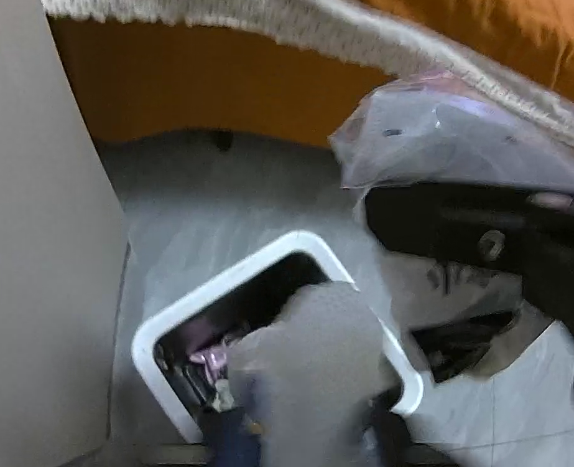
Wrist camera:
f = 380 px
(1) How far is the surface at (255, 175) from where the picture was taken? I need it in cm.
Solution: 71.3 cm
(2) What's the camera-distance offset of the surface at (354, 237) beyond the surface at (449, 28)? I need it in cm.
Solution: 35.3 cm
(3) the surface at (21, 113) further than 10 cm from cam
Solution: yes
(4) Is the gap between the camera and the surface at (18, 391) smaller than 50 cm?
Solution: yes
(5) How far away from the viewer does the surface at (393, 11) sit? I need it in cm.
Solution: 33.1 cm
